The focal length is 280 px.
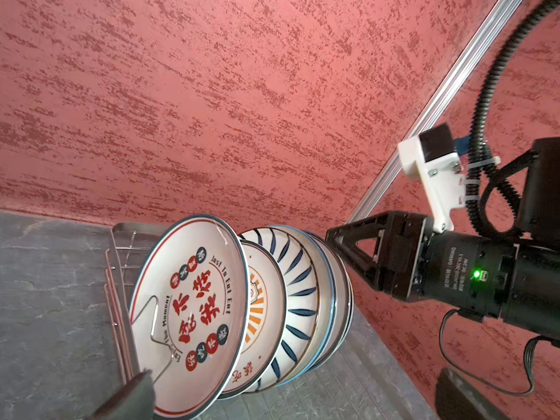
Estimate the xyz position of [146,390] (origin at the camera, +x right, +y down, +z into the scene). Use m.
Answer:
(-0.042, 0.054, 0.090)

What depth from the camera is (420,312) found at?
0.705 metres

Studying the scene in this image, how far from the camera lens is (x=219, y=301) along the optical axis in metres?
0.301

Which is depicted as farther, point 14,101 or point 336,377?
point 336,377

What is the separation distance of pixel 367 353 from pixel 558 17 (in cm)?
81.8

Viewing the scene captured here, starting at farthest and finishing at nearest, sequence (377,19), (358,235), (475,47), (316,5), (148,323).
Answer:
(475,47) → (377,19) → (316,5) → (148,323) → (358,235)

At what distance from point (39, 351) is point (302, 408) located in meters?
0.344

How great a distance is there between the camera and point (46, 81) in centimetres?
39.6

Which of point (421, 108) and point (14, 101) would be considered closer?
point (14, 101)

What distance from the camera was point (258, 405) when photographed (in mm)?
389

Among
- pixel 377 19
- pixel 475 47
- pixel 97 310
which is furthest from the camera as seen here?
pixel 475 47

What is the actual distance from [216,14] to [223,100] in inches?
4.62

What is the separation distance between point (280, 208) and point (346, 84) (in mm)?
307

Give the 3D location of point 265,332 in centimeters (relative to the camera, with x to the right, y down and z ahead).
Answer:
(-1.6, 13.6, 33.0)

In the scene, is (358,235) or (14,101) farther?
(14,101)

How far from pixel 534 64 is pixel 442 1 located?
0.847 feet

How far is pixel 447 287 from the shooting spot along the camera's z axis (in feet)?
0.687

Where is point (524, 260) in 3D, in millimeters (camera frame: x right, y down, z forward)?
(167, 32, 182)

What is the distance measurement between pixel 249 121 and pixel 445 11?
492 millimetres

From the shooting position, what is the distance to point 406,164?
26.0 centimetres

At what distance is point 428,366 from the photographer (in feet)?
2.180

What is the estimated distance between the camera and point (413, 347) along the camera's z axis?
70.1cm

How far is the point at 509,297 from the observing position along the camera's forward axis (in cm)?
18.0
